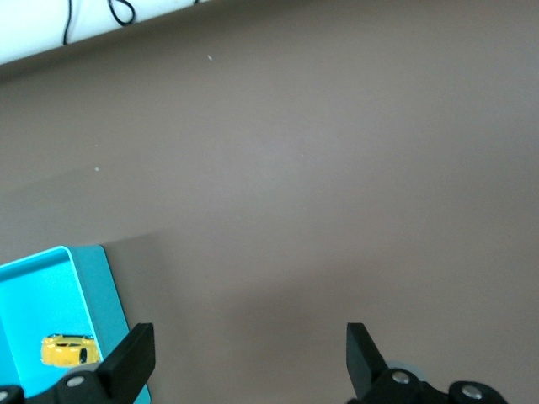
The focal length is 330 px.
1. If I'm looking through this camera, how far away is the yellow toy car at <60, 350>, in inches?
22.0 inches
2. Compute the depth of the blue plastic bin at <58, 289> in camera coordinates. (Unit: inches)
23.4 inches
